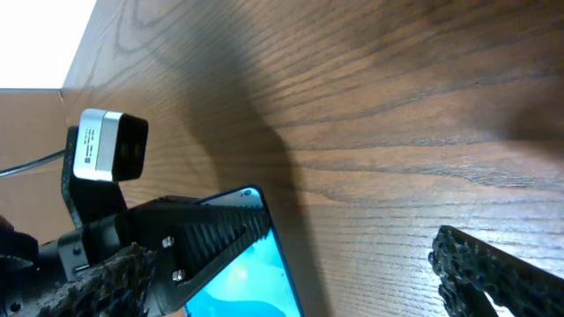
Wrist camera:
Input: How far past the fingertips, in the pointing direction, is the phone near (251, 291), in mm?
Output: 69 mm.
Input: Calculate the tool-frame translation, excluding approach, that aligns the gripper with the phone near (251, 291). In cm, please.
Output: Left: 2.0 cm, down: 9.5 cm.
